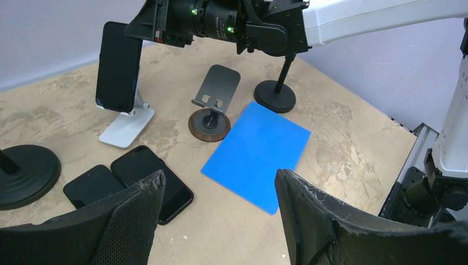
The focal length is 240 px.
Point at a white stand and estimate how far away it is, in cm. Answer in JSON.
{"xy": [119, 135], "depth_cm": 46.0}
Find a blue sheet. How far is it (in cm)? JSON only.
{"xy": [262, 146], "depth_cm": 51.4}
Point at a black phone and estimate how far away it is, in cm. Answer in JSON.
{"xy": [138, 163], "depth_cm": 42.9}
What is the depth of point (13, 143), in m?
0.416
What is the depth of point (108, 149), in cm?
44.5
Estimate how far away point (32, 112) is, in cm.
46.1
